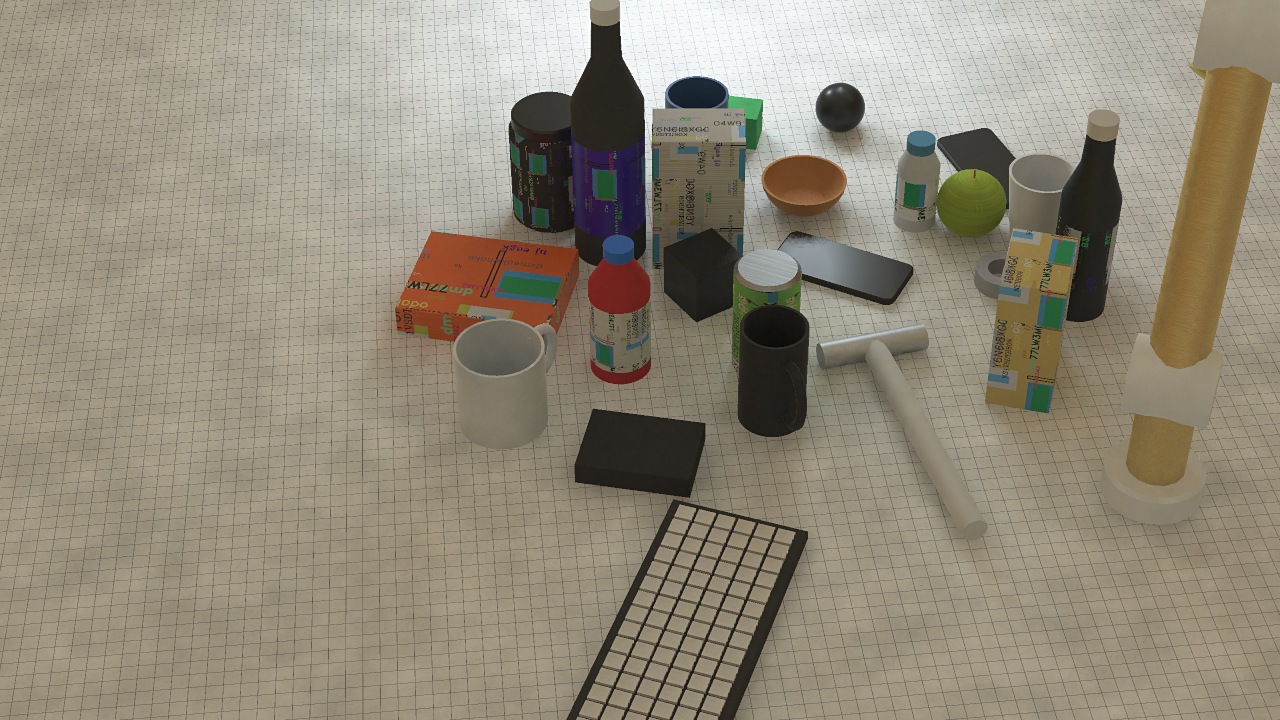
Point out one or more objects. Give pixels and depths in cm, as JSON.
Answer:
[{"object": "keyboard", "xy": [693, 619], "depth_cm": 188.0}, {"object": "bowl", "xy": [803, 184], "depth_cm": 237.8}]

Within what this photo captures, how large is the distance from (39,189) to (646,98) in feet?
2.29

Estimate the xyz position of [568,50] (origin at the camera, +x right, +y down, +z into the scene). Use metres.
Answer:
(-0.087, -0.375, 2.603)

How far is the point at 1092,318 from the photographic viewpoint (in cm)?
220.5

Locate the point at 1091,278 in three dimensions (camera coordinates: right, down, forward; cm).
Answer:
(45.5, -8.2, 216.7)

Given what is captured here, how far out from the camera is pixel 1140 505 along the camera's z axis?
1966 millimetres

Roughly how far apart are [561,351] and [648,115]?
0.43 metres

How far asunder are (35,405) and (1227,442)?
3.814ft

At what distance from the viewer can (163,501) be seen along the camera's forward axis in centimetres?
201.8

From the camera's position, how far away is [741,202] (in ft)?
7.27

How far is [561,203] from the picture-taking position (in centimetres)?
229.6

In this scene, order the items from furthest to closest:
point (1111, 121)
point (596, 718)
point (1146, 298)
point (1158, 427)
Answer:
point (1146, 298) → point (1111, 121) → point (1158, 427) → point (596, 718)

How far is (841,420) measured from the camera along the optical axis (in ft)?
6.87

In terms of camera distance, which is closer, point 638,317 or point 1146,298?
point 638,317

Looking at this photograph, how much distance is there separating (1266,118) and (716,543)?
0.95 meters

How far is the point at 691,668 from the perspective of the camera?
6.016 feet

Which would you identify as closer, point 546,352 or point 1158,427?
point 1158,427

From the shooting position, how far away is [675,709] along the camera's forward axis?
70.98 inches
